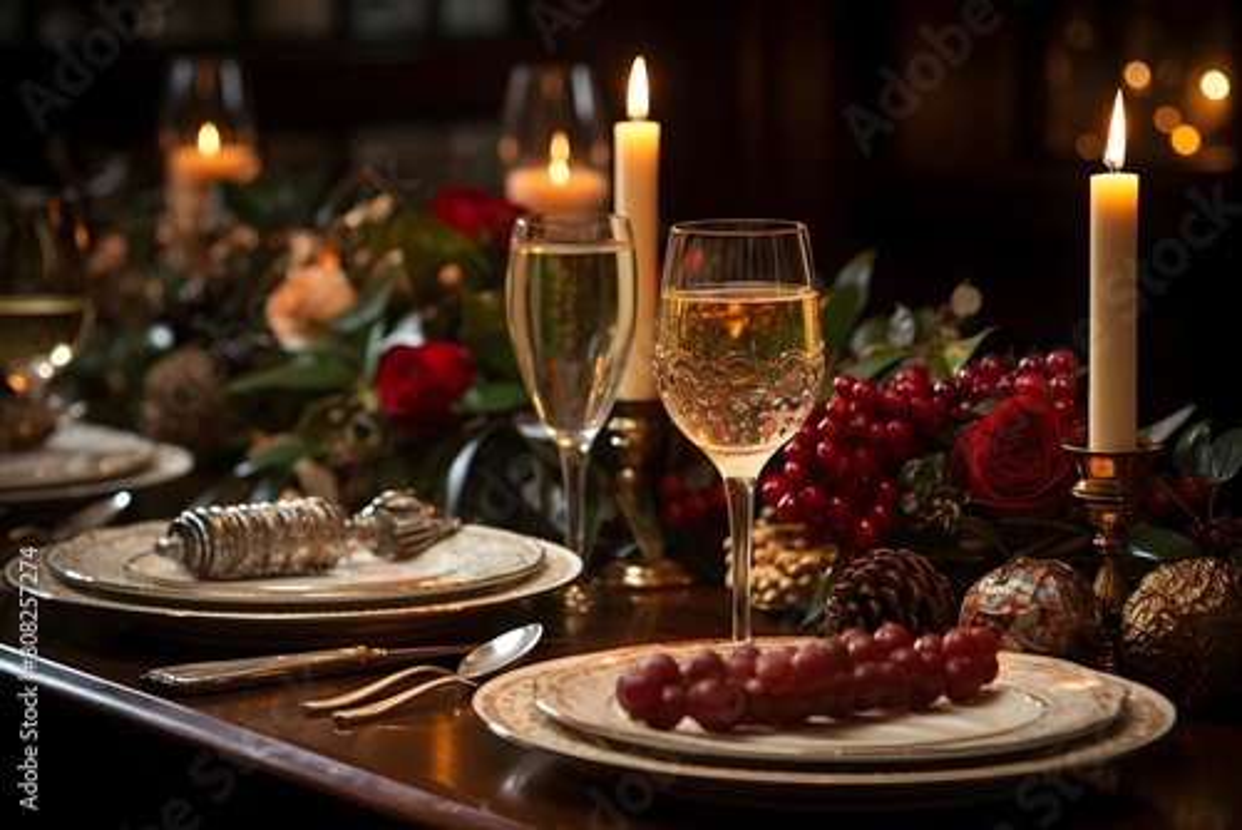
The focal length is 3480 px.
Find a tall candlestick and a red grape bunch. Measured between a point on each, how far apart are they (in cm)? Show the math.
Tall candlestick: pixel (1114, 299), depth: about 159.1 cm
Red grape bunch: pixel (811, 677), depth: about 146.2 cm
Gap in the image plane: about 21.8 cm
Depth gap = 159.1 - 146.2 = 12.9 cm
Distance = sqrt(gap in the image plane^2 + depth gap^2) = sqrt(21.8^2 + 12.9^2) = 25.3 cm
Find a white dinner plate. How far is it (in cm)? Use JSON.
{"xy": [820, 781], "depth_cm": 141.0}
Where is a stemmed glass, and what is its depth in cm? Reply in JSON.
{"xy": [741, 354], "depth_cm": 164.0}
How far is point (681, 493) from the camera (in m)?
1.97
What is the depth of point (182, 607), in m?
1.75
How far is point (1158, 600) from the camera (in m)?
1.59
